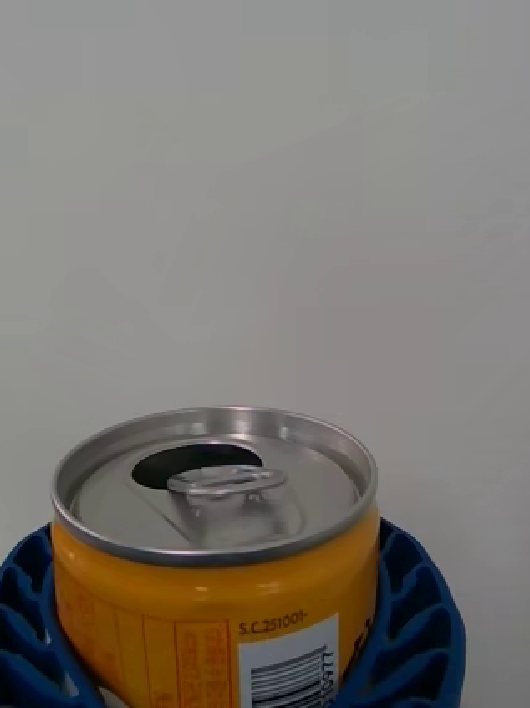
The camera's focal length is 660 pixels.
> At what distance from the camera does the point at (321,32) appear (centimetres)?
16.2 cm
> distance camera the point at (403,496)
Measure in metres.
0.210 m
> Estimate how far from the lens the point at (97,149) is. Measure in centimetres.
22.8 cm
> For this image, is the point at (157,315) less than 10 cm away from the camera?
no
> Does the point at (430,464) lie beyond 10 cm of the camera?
yes
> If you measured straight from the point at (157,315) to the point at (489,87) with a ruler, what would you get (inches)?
5.6 in
